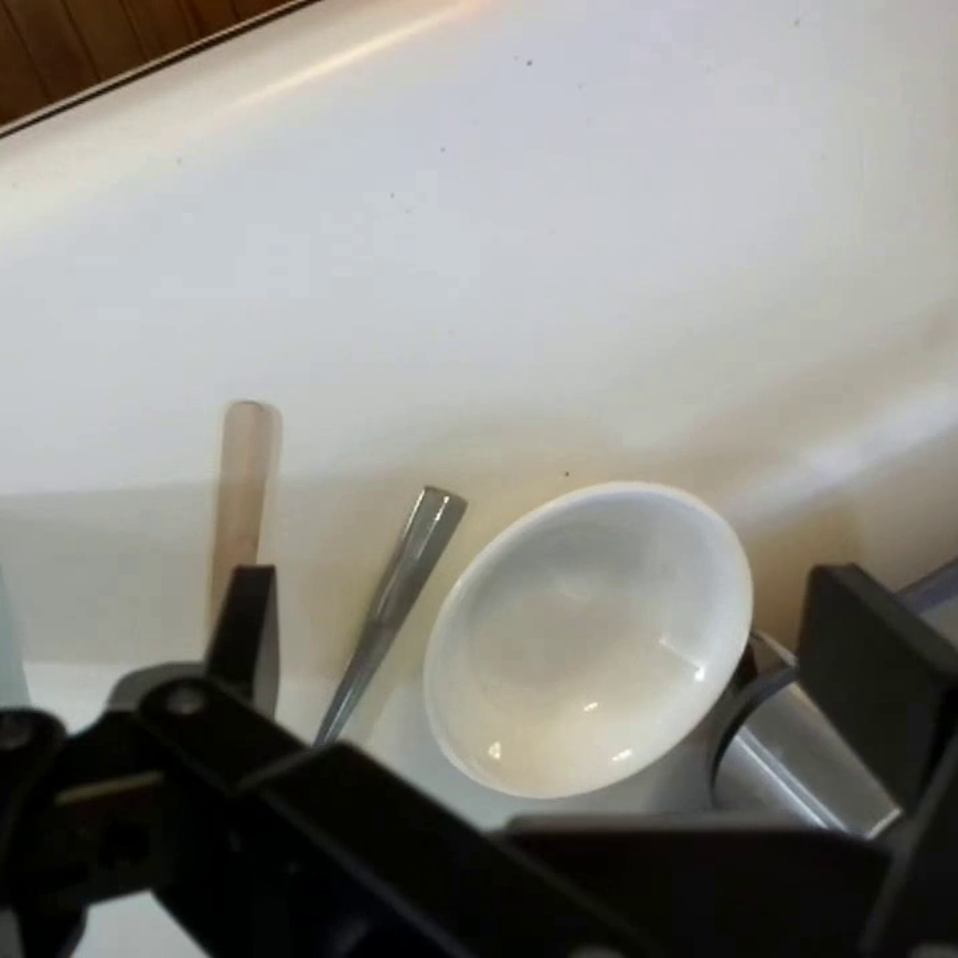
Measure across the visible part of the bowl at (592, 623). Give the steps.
Real span ≈ 14.1 cm
Edge pixels: (459, 768), (714, 513)
Span in pixels = √((714 - 459)² + (768 - 513)²) = 361 px
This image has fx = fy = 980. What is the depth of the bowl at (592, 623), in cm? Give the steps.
Depth = focal length · real span / span in pixels = 980 · 14.1 / 361 = 38.3 cm
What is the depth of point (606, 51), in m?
0.312
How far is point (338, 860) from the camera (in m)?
0.083
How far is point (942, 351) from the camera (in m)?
0.403
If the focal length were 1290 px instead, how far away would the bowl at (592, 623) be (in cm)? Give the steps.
Depth = focal length · real span / span in pixels = 1290 · 14.1 / 361 = 50.4 cm
